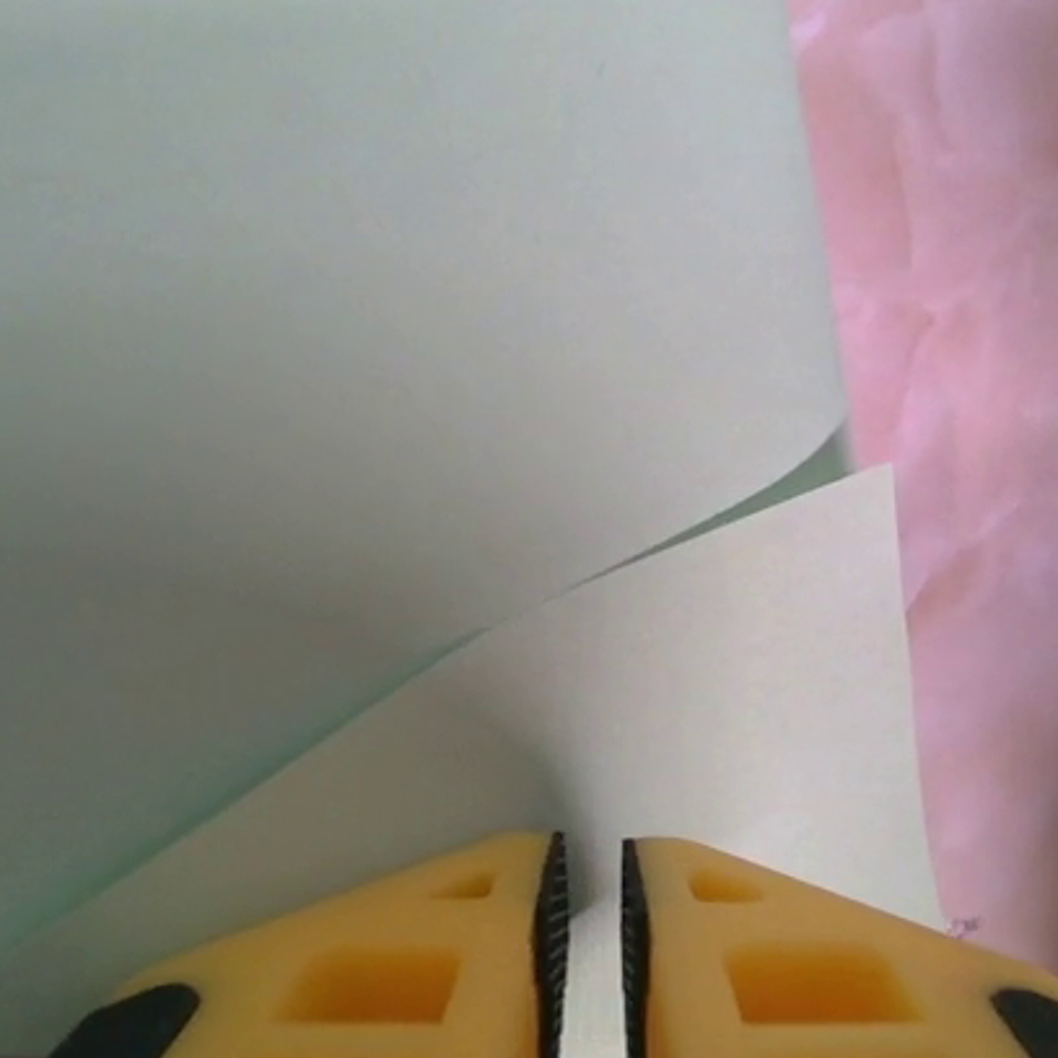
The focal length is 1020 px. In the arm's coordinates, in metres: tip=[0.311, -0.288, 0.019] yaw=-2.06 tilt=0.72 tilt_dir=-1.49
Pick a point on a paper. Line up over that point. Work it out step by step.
Paper: pixel (709, 696)
Where the gripper would land: (582, 877)
Error right in the image ≈ 0.015 m
Error up in the image ≈ 0.014 m
Image right, in the arm's axes = (cos(yaw), sin(yaw)) = (cos(-2.06), sin(-2.06)) = (-0.470, -0.883)
Image up, in the arm's axes = (-sin(yaw), cos(yaw)) = (0.883, -0.470)
Move = error right · image right + error up · image up = 0.015 · (-0.470, -0.883) + 0.014 · (0.883, -0.470) = (0.005, -0.020) m
Target = tip + move = (0.311, -0.288) + (0.005, -0.020) = (0.316, -0.308) m
Distance to move = √(0.005² + (-0.020)²) = 0.021 m
Lined up before the move (within 0.02 m)? 0.021 ≥ 0.02, so no
